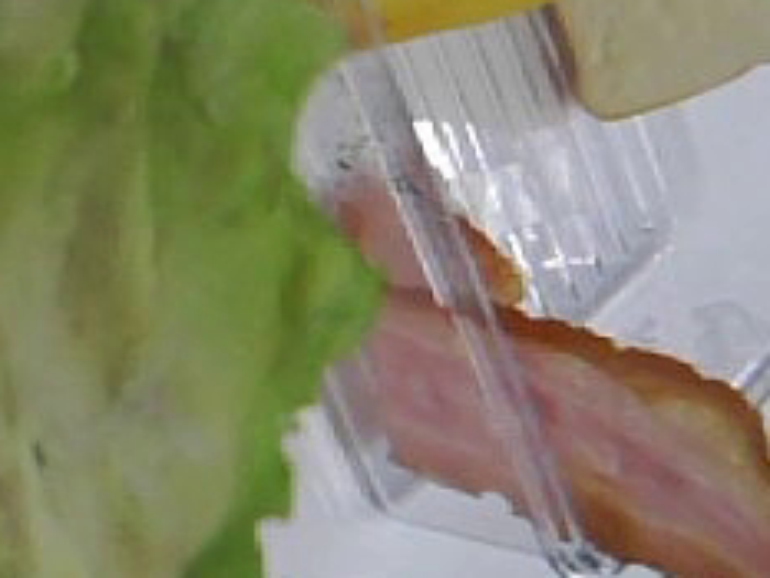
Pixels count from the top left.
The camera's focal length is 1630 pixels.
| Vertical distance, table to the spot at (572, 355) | 65 mm |
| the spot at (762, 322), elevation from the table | 38 mm |
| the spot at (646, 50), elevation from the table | 27 mm |
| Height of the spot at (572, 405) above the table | 63 mm |
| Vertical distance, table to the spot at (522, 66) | 0 mm |
